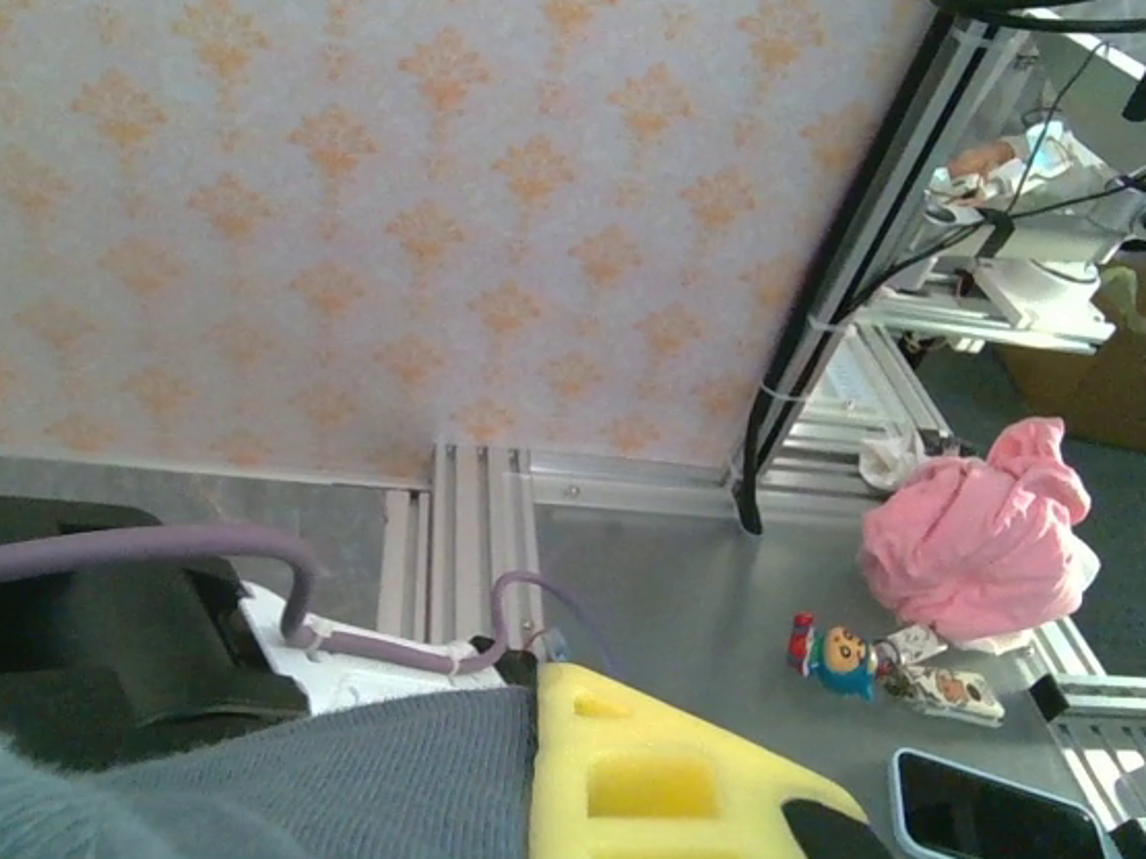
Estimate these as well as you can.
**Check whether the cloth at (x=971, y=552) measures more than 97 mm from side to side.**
Yes.

